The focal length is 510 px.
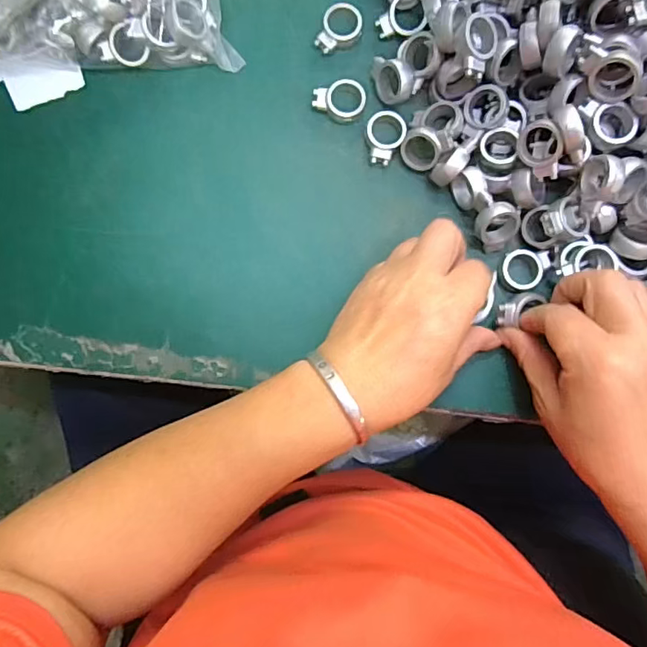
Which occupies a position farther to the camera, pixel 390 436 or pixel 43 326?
pixel 390 436

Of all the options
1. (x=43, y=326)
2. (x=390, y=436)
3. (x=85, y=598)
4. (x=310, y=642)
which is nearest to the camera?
(x=310, y=642)

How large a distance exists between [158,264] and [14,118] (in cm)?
13.4

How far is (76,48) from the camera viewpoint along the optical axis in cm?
31.8

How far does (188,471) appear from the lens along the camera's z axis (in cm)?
24.8

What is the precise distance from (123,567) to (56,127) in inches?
10.73

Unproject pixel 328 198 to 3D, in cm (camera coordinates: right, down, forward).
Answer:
(0.3, -8.1, 33.2)

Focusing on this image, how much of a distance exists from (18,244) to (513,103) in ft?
1.07

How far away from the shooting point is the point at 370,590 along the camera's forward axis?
0.24 meters

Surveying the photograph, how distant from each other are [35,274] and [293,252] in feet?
0.54

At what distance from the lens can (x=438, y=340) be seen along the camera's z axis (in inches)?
10.15

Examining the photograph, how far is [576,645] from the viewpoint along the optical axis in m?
0.22

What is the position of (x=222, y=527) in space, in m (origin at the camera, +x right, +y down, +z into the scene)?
(-0.051, 0.103, 0.258)

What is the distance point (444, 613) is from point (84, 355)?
250 millimetres

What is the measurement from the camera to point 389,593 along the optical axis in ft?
0.77

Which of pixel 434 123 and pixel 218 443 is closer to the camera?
pixel 218 443

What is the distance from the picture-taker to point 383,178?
1.097 ft

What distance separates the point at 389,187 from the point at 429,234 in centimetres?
7.0

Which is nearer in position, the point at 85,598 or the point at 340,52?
the point at 85,598

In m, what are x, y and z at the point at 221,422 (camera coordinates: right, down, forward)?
(-0.052, 0.051, 0.260)

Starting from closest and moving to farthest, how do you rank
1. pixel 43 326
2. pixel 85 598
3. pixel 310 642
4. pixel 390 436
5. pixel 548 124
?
pixel 310 642 → pixel 85 598 → pixel 548 124 → pixel 43 326 → pixel 390 436

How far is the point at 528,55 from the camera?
302 millimetres

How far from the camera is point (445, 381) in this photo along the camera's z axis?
0.905ft
